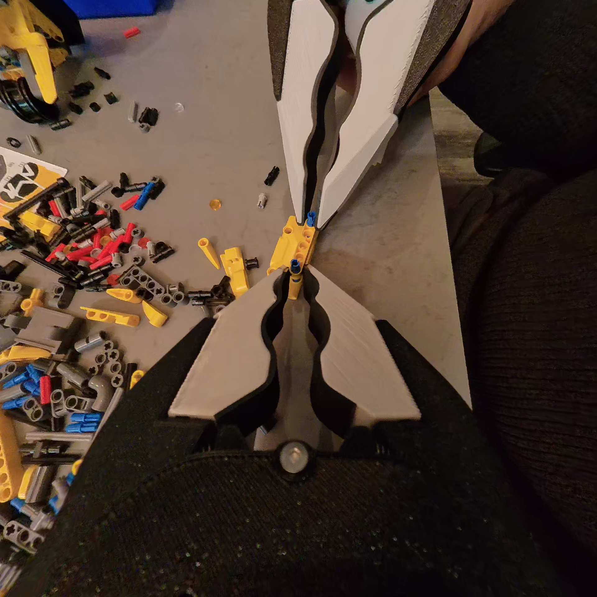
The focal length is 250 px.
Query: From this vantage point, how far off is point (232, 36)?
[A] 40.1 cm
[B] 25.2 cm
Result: B
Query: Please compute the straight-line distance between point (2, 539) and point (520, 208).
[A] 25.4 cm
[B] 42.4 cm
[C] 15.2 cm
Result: B
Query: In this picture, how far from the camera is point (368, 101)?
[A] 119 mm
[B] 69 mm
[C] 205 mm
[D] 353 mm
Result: A
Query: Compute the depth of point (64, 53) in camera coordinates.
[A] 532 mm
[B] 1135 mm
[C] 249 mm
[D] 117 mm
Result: C
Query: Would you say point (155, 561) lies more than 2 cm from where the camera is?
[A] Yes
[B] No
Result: A
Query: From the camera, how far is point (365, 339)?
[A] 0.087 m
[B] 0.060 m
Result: A
